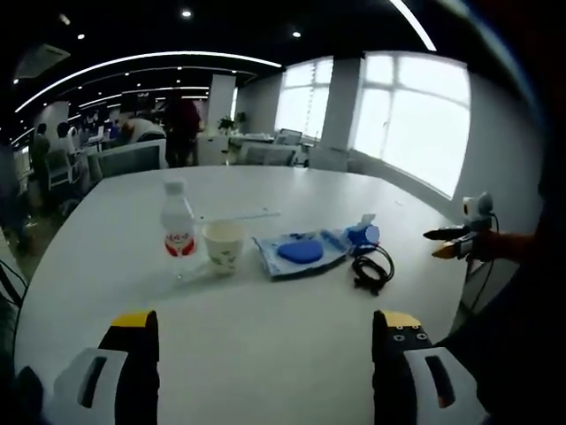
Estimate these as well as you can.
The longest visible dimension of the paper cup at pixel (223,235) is 4 inches.
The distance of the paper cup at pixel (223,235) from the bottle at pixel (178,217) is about 4 inches.
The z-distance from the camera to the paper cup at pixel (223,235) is 12 inches.
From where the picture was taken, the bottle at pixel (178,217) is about 9 inches away.
